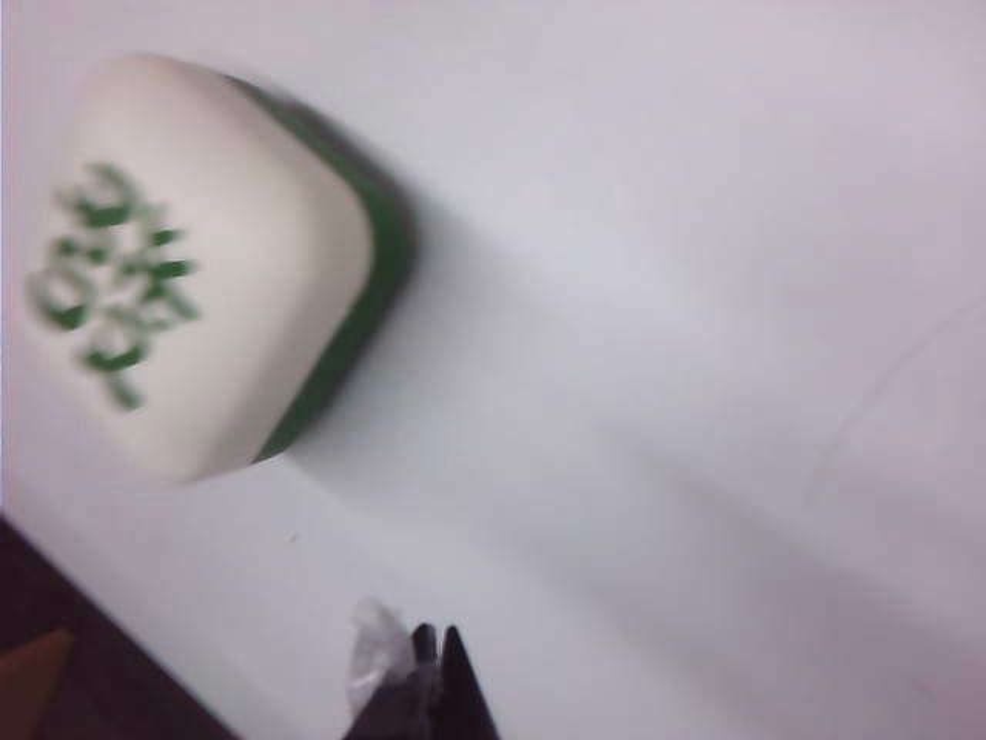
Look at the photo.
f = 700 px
1. I'd like to know the vertical offset, gripper frame, from my fingers' line to the foam mahjong. A rough figure will do.
Up: 14 mm
2. Along the gripper's forward direction, how far do the fingertips have left to the foam mahjong? A rough figure will do.
96 mm
3. Which way, and how far, should the hand shift sideways to be centered on the foam mahjong? A rough figure will do.
Left: 67 mm
